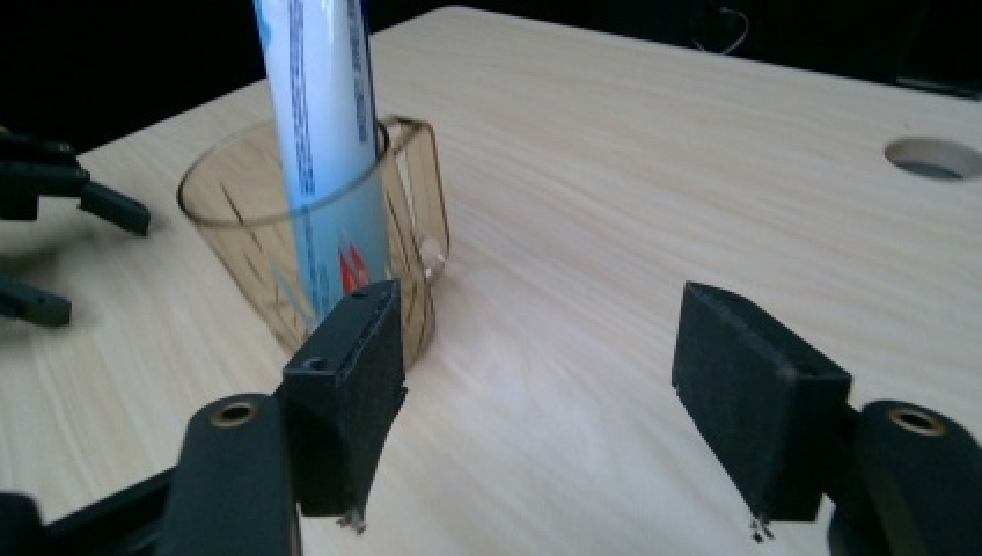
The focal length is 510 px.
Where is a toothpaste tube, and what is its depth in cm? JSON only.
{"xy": [311, 28], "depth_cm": 16.4}
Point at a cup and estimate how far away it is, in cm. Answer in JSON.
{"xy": [230, 191], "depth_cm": 20.0}
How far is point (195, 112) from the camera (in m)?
0.49
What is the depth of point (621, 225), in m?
0.29
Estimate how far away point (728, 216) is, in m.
0.28
